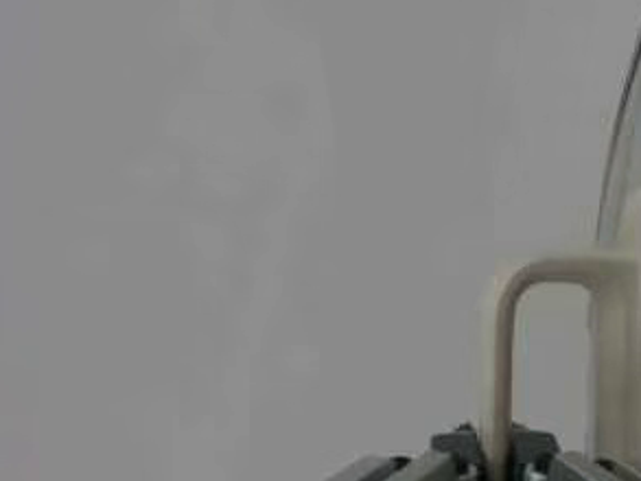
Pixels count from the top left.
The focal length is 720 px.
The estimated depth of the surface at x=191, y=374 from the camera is 20.4 in.
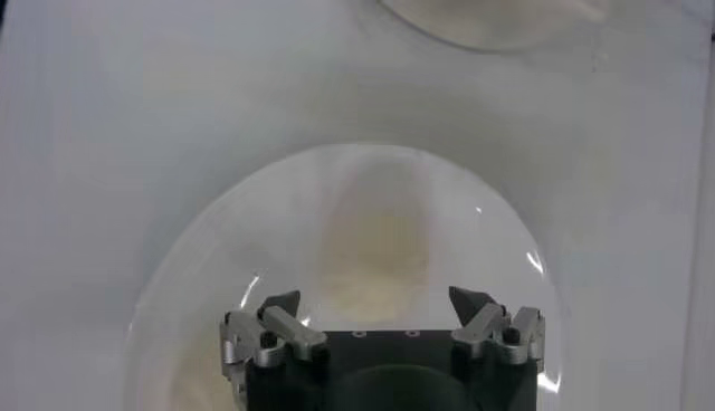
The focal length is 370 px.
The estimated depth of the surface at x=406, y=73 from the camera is 11.3 in.
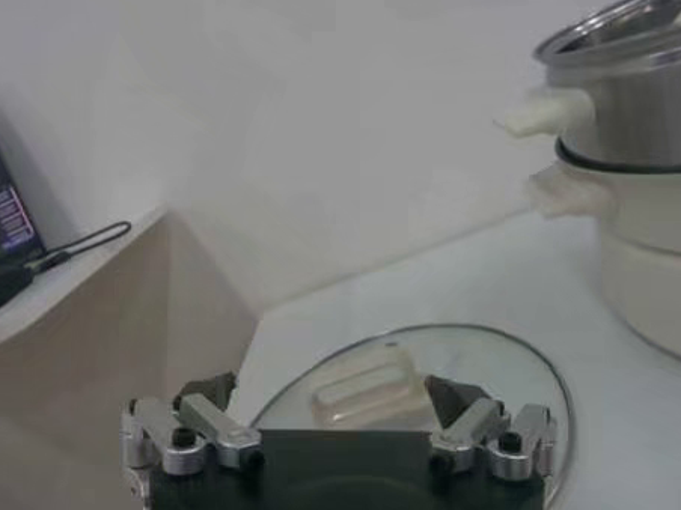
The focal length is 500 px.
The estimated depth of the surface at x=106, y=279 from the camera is 29.0 in.
